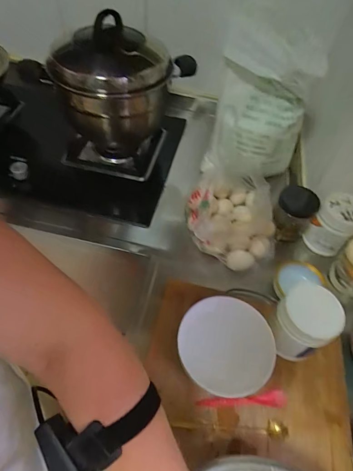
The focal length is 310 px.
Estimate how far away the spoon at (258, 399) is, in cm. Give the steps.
Opposite edges: (198, 401), (285, 401)
True span across the line of sight ≈ 13.5 cm
Span in the image = 285 - 198 = 87 px
Depth = focal length × true span / span in the image = 310 × 13.5 / 87 = 48.1 cm
